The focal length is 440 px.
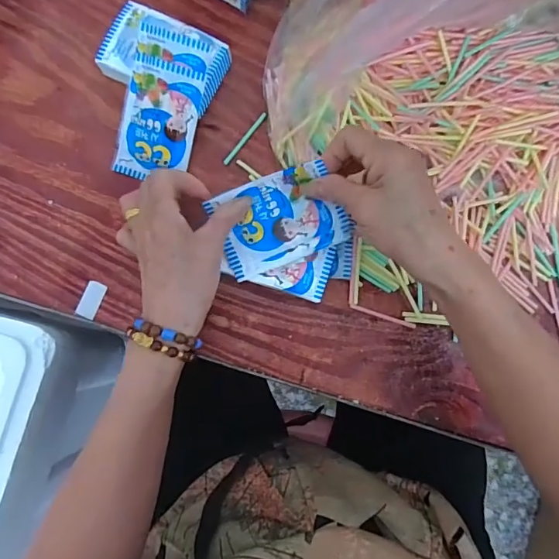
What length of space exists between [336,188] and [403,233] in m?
0.06

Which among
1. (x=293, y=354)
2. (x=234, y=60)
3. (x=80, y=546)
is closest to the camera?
(x=80, y=546)

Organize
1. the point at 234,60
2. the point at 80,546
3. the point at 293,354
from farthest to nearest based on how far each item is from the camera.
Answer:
the point at 234,60 → the point at 293,354 → the point at 80,546

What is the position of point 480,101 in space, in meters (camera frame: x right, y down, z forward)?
(0.186, -0.164, 0.405)

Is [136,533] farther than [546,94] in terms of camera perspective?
No

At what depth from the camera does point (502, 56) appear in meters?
0.40

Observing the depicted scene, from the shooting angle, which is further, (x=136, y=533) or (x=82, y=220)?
(x=82, y=220)

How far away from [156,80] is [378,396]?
1.109 feet

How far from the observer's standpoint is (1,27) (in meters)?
0.43

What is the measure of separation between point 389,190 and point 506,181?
18.9cm

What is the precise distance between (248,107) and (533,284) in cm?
31.9

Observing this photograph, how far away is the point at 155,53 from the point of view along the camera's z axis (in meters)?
0.38

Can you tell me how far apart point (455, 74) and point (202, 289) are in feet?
1.01

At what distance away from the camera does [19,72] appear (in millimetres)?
421

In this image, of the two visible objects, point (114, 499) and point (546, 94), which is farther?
point (546, 94)

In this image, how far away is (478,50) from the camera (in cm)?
40.5

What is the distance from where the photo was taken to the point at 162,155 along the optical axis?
40.2cm

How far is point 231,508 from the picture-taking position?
40.2 cm

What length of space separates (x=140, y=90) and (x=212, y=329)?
0.726ft

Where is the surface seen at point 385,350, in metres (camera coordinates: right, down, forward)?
(0.096, 0.064, 0.397)

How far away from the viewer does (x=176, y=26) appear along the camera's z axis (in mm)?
407

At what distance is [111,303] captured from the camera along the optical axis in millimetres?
396

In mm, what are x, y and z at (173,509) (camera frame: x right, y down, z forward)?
(-111, 239, 457)
